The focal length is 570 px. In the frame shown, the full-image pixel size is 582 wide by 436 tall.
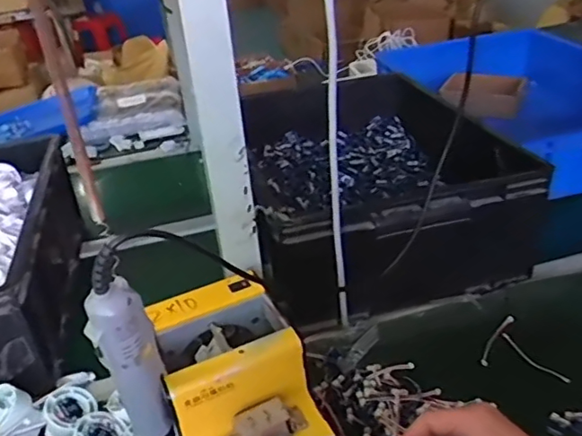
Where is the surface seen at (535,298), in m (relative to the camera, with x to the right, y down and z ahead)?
(0.323, 0.106, 0.749)

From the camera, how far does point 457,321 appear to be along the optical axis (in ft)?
2.330

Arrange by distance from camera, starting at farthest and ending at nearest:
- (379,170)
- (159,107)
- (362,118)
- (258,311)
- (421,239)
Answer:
(159,107), (362,118), (379,170), (421,239), (258,311)

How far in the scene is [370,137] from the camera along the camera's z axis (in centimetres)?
111.9

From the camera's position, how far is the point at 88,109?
4.891 feet

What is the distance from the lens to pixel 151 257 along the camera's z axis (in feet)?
3.231

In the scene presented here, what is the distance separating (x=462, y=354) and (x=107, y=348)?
42.9 cm

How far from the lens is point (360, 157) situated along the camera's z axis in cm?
108.6

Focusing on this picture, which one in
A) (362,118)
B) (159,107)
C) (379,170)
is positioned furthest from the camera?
(159,107)

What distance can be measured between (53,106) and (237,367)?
1309mm

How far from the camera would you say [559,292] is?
75.7cm

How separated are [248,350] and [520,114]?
1.162 metres

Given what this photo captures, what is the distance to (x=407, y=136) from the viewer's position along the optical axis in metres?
1.080

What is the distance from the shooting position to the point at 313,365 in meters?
0.685

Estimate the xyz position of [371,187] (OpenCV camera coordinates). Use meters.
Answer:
(0.142, -0.053, 0.999)

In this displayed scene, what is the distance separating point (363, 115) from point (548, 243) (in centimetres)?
48.6

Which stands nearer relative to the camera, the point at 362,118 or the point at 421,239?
the point at 421,239

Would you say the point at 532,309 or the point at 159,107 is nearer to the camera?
the point at 532,309

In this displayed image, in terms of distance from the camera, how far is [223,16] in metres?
0.495

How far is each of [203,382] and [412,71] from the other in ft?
4.736

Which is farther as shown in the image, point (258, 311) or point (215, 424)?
point (258, 311)

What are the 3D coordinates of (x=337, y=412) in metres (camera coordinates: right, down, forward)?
(0.050, 0.209, 0.610)

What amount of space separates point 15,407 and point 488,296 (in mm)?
578
